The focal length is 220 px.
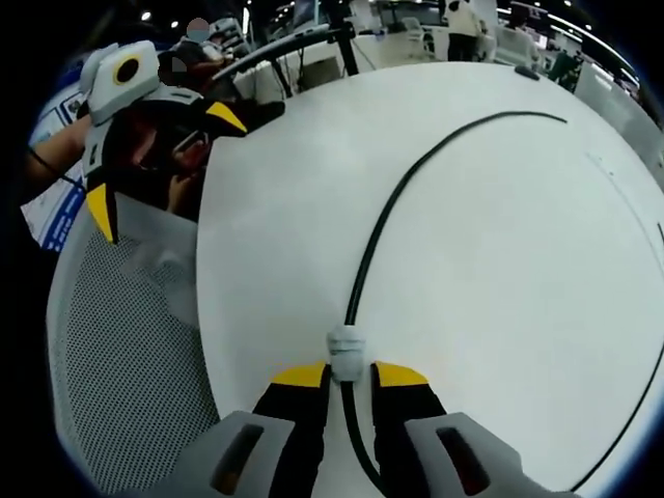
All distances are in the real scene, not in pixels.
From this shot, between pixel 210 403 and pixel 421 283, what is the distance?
0.689 feet

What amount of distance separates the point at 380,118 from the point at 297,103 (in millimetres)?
214

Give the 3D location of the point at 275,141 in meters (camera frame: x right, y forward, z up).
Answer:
(-0.099, 0.285, 0.174)

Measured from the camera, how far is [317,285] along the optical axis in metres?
0.157

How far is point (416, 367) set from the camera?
0.115 meters

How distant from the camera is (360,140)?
9.15 inches

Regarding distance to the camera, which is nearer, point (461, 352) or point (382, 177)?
point (461, 352)

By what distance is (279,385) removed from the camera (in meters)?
0.078

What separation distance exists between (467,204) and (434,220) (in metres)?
0.036

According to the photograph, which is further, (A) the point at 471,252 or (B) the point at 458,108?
(B) the point at 458,108

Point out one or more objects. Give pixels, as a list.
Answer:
- small white cable gland (347, 353)

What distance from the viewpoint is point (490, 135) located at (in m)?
0.196

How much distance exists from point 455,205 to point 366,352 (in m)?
0.133

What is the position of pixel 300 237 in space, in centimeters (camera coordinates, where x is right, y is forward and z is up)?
(-3.5, 18.3, 1.7)

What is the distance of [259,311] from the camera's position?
158mm

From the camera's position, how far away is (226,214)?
22.8 cm

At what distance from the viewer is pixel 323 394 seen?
2.97 inches

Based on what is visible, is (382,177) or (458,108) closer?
(382,177)
